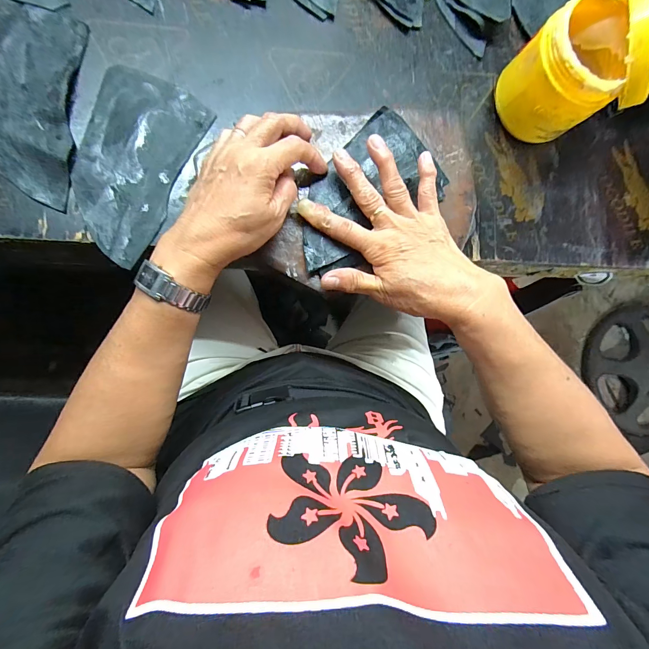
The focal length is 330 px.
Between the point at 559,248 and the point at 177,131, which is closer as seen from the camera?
the point at 177,131

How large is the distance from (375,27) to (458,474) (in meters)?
0.434

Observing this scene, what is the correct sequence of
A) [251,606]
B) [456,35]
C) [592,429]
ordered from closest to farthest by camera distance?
[251,606]
[592,429]
[456,35]

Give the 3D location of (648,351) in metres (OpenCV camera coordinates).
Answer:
(1.151, 0.102, 1.236)

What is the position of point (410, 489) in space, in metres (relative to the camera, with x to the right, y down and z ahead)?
(0.050, 0.099, 0.197)

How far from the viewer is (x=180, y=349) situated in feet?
0.881

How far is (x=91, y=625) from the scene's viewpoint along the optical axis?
0.141 metres

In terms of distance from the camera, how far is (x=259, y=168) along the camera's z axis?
0.255 m

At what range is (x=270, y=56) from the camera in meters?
0.336

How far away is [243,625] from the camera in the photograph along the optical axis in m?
0.135

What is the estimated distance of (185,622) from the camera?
132 millimetres

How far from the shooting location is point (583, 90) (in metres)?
0.314

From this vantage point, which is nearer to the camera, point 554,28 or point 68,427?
point 68,427

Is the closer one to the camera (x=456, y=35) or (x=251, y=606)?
(x=251, y=606)

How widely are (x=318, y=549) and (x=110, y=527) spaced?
137mm

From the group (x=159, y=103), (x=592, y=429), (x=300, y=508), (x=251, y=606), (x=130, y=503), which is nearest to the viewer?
(x=251, y=606)

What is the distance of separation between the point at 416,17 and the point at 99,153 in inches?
13.77

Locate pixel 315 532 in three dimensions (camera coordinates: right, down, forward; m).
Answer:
(-0.005, 0.107, 0.167)

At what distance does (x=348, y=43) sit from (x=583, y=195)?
1.031 ft

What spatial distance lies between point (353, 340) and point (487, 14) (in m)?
0.413

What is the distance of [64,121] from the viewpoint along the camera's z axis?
0.285 metres

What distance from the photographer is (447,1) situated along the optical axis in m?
0.376

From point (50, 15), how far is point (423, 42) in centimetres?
35.6
